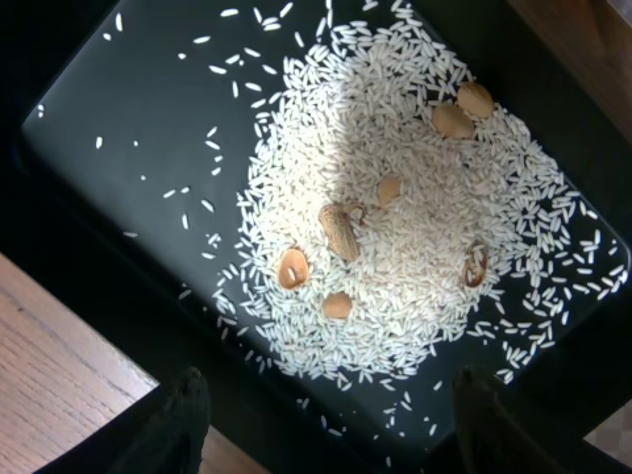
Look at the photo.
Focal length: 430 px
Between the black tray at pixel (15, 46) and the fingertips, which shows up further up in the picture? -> the black tray at pixel (15, 46)
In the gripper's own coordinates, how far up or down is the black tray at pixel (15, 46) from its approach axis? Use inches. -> up 2.6 inches
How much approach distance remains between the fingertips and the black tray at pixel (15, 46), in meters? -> roughly 0.099 meters
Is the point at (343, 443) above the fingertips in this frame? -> no
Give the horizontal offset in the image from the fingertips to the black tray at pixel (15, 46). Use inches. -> left 4.5 inches
